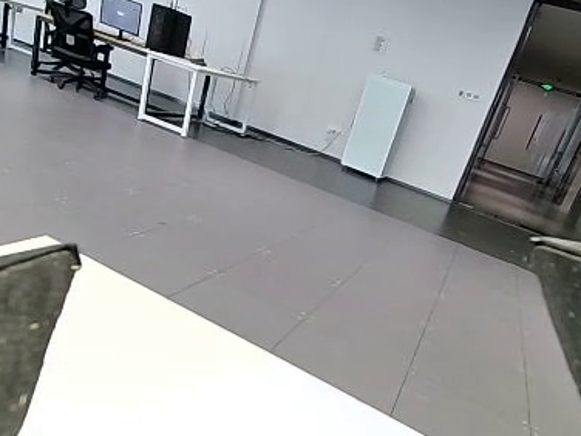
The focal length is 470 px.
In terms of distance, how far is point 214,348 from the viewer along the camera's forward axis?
0.49 m

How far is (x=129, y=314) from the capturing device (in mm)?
509

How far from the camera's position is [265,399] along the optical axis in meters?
0.43

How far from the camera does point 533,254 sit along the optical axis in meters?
0.09

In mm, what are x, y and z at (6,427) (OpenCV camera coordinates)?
(-46, 34, 79)

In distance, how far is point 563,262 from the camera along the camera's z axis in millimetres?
79

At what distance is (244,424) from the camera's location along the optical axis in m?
0.39

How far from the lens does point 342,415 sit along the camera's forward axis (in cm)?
43.3

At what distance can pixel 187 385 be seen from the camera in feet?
1.38

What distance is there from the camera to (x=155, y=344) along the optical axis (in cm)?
46.9
